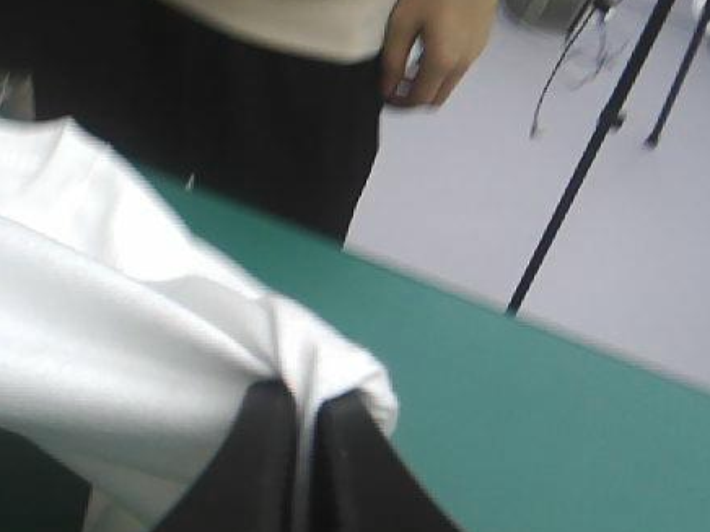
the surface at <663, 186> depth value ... 196.6 cm.
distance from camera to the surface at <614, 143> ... 203.0 cm.
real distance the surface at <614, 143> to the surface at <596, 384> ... 172.0 cm.
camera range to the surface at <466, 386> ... 40.0 cm.
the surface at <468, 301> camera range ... 43.9 cm.
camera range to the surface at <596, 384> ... 42.8 cm.
